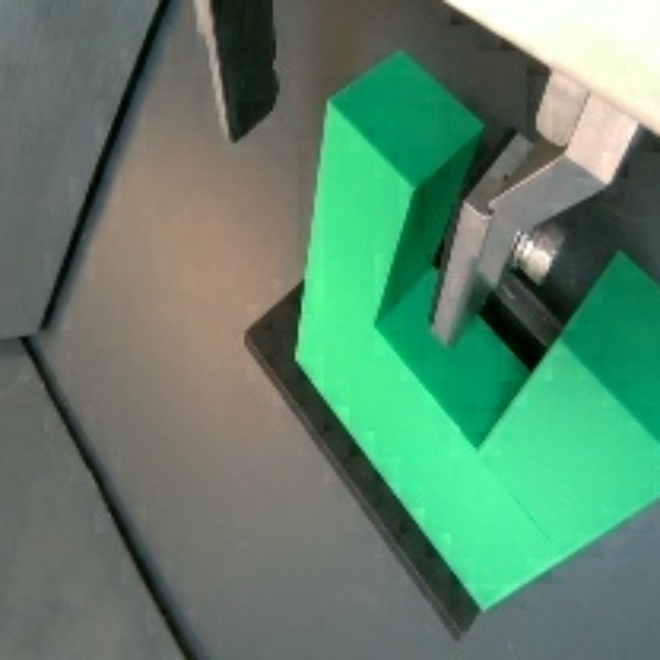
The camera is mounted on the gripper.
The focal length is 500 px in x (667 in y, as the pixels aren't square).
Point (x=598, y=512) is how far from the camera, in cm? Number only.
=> 11.6
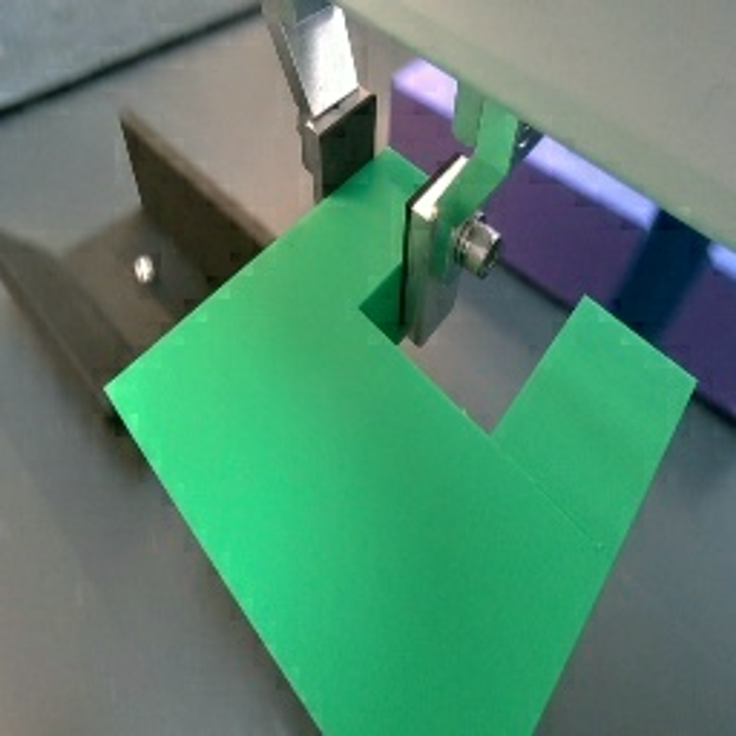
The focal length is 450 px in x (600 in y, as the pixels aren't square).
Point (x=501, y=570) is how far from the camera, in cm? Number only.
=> 9.2
